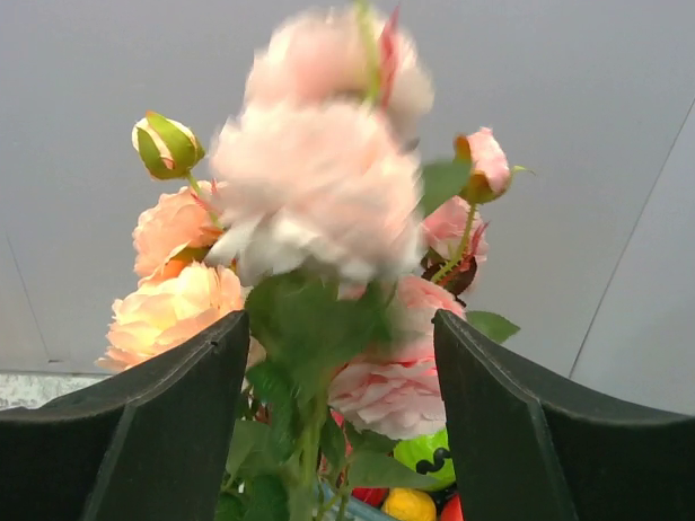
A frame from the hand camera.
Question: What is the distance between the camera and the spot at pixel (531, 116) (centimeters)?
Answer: 47.5 centimeters

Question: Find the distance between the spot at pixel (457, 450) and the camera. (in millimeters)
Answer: 118 millimeters

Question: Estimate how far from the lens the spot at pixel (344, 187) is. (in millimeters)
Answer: 127 millimeters

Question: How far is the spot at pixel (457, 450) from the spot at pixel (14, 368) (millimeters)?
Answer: 783 millimeters

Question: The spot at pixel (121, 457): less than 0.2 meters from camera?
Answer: yes

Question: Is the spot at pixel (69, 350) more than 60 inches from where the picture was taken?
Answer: no

